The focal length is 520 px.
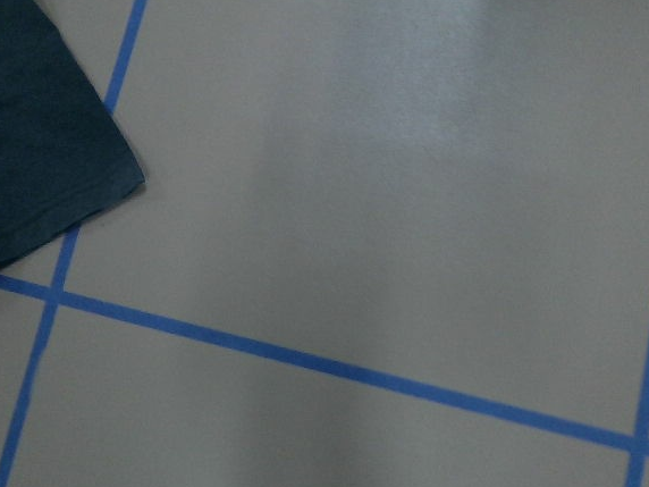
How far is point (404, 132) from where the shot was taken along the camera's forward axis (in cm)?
36.7

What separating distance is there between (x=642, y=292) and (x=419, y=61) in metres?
0.21

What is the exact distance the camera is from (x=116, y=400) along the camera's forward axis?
35.9 centimetres

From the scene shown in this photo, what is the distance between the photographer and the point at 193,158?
0.38 metres

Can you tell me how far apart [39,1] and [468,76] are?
330 millimetres

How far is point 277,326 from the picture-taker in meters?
0.36

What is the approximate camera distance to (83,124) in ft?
1.25

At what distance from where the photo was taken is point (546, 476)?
13.35 inches

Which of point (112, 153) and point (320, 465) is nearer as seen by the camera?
point (320, 465)

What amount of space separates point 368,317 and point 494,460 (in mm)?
121

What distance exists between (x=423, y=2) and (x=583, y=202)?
18.0 cm

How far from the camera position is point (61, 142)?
1.245 feet

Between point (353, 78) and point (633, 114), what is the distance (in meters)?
0.19

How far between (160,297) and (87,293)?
0.05 metres

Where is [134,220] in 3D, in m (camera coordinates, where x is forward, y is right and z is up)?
(0.372, -0.136, 0.016)

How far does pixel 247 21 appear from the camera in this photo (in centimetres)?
38.4

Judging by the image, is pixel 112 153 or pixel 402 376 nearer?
pixel 402 376

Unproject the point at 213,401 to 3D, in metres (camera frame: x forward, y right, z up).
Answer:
(0.355, -0.075, -0.107)

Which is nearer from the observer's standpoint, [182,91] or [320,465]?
[320,465]

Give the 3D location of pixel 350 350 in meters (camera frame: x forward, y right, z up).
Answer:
(0.354, 0.017, -0.072)

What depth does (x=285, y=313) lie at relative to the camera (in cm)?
35.8
